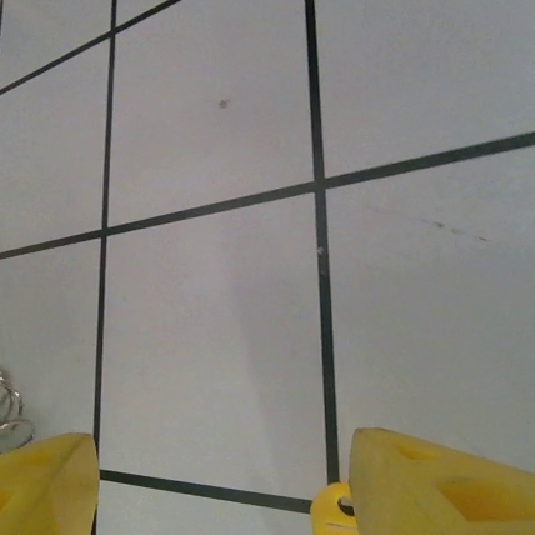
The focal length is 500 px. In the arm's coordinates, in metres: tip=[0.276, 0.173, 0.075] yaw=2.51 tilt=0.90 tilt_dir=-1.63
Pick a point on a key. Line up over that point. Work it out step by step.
Key: pixel (328, 514)
Going straight down, the gripper lands at: (346, 434)
Offset right in the image ~ -0.004 m
Offset up in the image ~ -0.020 m
Image right, in the arm's axes = (cos(yaw), sin(yaw)) = (cos(2.51), sin(2.51)) = (-0.807, 0.590)
Image up, in the arm's axes = (-sin(yaw), cos(yaw)) = (-0.590, -0.807)
Move = offset right * image right + offset up * image up = -0.004 * (-0.807, 0.590) + (-0.020) * (-0.590, -0.807) = (0.015, 0.014) m
New position = tip + move = (0.276, 0.173) + (0.015, 0.014) = (0.291, 0.187) m
Length of the move = sqrt(0.015**2 + 0.014**2) = 0.021 m
Lined up already (within 0.02 m)? 0.021 >= 0.02, so no
